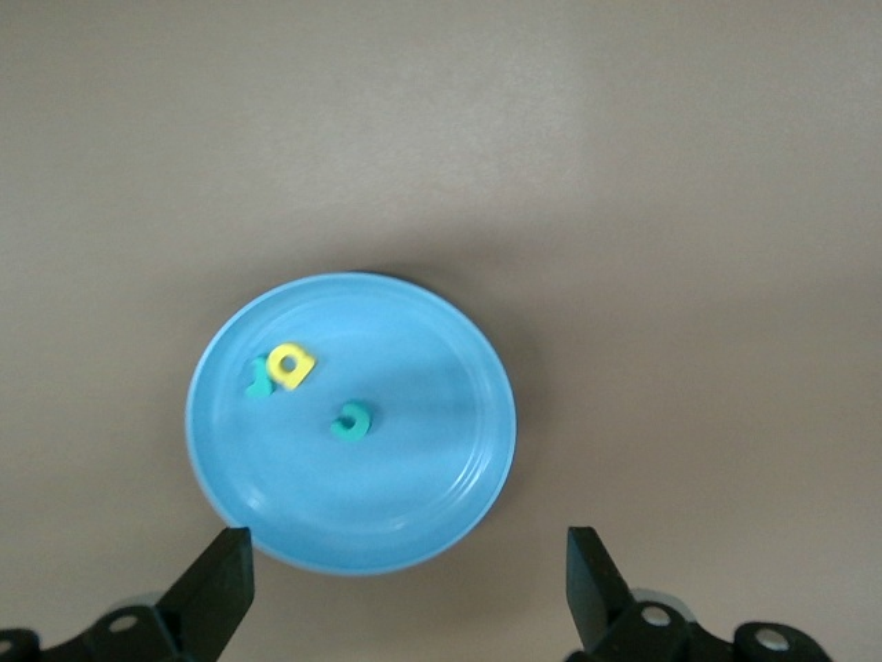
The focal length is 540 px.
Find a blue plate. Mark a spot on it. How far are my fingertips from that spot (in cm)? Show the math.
Where the fingertips would meet: pixel (411, 539), depth ≈ 16.4 cm
Blue plate: pixel (335, 497), depth ≈ 35.7 cm
Ahead = object depth - fingertip depth = 35.7 - 16.4 = 19.3 cm
Right of the fingertips ≈ -6.3 cm
Down from the fingertips ≈ 4.5 cm
Total distance = sqrt(ahead^2 + right^2 + down^2) = sqrt(19.3^2 + (-6.3)^2 + 4.5^2) = 20.8 cm
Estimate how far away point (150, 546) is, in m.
0.369
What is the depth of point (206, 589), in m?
0.121
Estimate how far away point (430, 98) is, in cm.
30.6
